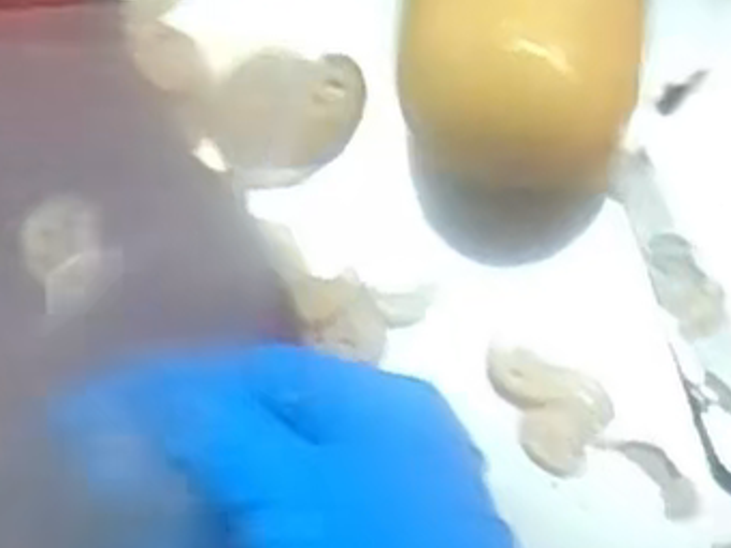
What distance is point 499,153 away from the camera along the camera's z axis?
44.2 centimetres

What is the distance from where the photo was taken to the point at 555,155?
1.450 ft

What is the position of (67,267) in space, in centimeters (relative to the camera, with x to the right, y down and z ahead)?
(-8.4, -0.2, 43.5)

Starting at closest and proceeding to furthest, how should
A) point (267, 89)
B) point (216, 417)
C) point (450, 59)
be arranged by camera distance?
point (216, 417)
point (450, 59)
point (267, 89)

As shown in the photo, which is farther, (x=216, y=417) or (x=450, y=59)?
(x=450, y=59)

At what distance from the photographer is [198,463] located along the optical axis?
35.8 cm

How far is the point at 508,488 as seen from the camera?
1.497ft

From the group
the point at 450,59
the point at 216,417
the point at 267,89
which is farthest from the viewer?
the point at 267,89

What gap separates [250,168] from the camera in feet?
1.597

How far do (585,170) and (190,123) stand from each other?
0.413ft

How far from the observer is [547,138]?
17.27 inches

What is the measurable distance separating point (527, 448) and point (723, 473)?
0.194ft

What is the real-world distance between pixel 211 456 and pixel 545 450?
0.135m

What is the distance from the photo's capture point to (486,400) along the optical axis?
46.4cm

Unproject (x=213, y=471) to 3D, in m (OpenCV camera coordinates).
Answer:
(-0.035, 0.046, 0.354)

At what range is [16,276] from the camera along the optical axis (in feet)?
1.435

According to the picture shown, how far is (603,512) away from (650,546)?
0.057 feet

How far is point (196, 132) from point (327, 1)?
6.8 centimetres

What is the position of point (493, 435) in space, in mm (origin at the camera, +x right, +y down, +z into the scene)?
(39, 49, 460)

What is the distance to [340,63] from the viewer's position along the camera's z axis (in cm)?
49.3

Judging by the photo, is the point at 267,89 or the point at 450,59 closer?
the point at 450,59

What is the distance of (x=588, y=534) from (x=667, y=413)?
0.045 meters
